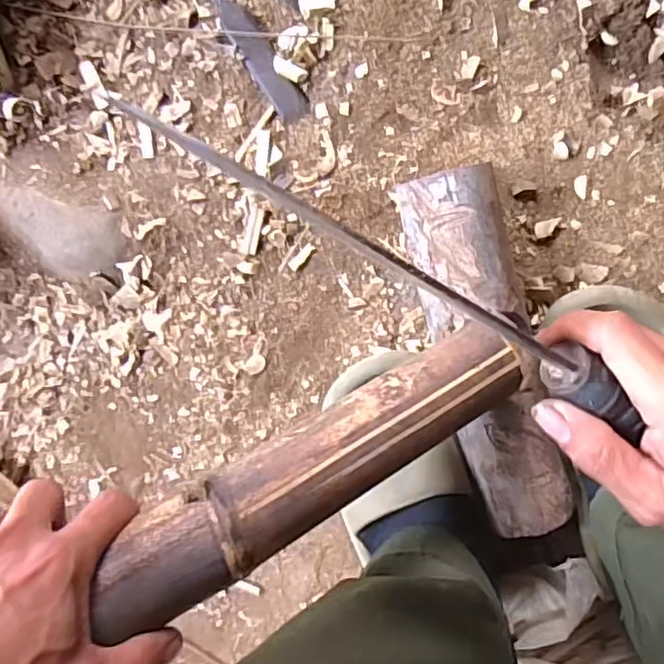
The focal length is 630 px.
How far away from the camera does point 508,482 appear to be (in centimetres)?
45.4

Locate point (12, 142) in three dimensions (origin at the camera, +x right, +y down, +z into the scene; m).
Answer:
(-0.252, -0.152, 0.517)

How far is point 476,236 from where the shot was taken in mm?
414

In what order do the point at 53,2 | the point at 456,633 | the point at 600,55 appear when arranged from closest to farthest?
the point at 456,633 < the point at 600,55 < the point at 53,2

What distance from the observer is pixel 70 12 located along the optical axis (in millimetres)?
493

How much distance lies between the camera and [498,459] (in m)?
0.45

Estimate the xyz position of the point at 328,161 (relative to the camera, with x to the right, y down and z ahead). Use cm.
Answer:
(-0.2, -13.4, 48.3)

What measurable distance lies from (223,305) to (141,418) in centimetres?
12.2

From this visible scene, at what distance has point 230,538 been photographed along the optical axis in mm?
332

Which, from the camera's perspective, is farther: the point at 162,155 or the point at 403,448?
the point at 162,155

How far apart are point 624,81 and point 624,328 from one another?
28.3 centimetres

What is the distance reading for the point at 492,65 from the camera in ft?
1.45

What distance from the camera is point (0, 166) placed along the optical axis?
521mm

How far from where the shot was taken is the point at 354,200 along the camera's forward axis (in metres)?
0.49

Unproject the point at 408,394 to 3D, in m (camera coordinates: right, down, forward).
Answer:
(0.046, 0.036, 0.372)

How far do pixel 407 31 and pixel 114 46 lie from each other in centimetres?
22.9

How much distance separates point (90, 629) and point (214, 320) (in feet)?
0.84

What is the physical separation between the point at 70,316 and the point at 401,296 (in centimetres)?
27.3

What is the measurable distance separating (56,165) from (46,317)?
0.414 feet

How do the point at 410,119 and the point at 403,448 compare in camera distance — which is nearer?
the point at 403,448

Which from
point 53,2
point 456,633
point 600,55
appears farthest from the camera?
point 53,2

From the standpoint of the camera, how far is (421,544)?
435 millimetres
